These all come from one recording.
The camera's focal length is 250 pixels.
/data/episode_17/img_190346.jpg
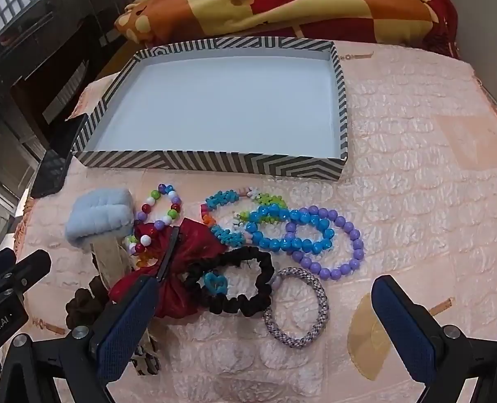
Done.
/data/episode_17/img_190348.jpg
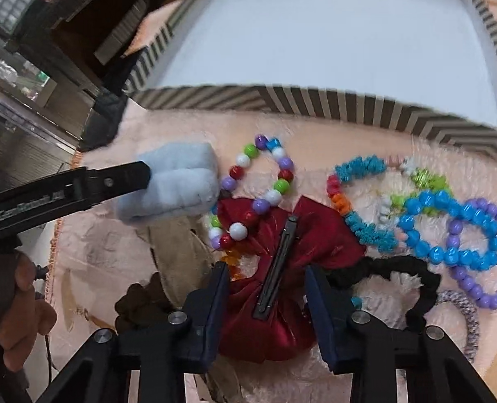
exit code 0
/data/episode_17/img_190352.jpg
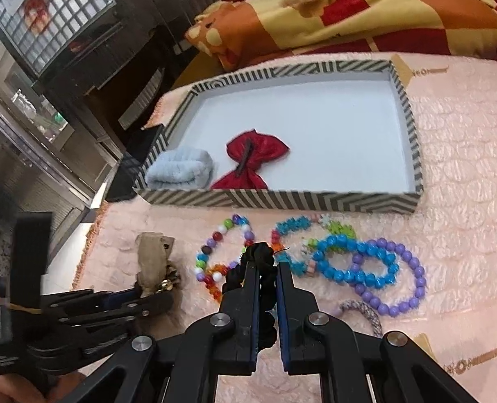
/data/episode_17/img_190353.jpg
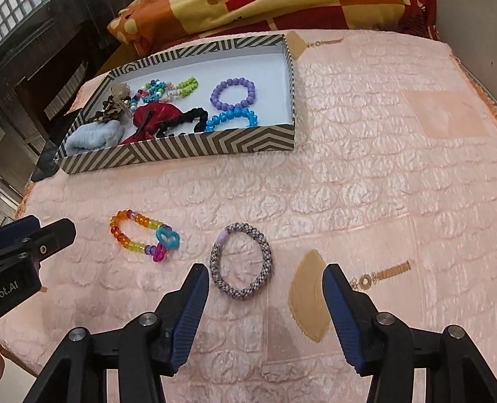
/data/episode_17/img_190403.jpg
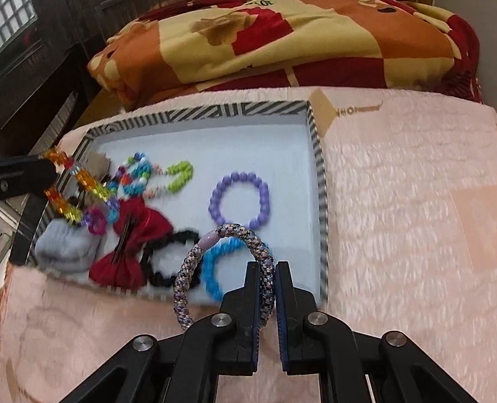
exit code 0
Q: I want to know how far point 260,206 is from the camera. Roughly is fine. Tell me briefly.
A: 23 cm from the camera.
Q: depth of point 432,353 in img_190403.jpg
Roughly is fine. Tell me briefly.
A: Depth: 14 cm.
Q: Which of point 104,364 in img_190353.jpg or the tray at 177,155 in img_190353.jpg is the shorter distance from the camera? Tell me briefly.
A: It's point 104,364 in img_190353.jpg.
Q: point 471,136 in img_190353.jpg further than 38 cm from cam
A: No.
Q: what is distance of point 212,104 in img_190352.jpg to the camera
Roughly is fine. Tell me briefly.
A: It's 41 cm away.
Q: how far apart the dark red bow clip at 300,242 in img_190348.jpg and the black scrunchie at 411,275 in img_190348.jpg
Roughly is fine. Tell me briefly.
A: 7 cm or so.
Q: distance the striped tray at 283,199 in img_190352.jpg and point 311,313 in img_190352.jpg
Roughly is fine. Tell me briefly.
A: Straight line: 15 cm.
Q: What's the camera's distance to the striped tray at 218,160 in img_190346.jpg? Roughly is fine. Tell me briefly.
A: Somewhere near 24 cm.
